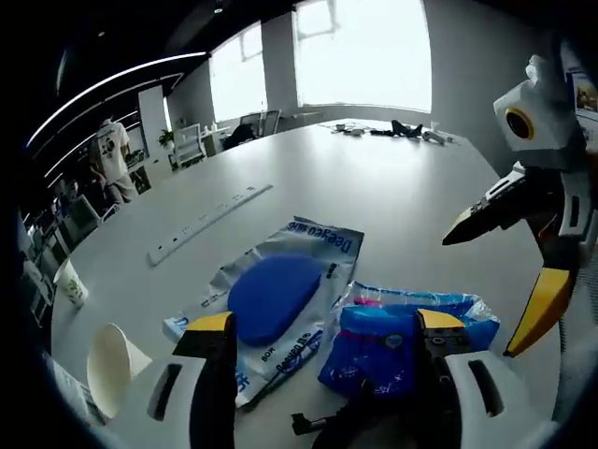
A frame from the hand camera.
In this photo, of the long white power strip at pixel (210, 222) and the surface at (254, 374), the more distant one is the long white power strip at pixel (210, 222).
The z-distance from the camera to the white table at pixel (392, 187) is 14.7 in.
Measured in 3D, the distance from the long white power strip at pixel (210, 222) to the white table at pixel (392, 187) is 14.0 in.
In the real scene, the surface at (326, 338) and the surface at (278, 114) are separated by 78.3 in, point to point.
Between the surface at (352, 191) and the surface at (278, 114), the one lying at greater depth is the surface at (278, 114).
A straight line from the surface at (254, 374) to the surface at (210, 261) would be 6.6 in long.
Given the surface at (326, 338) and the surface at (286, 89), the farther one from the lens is the surface at (286, 89).
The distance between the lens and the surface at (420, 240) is 9.5 in.
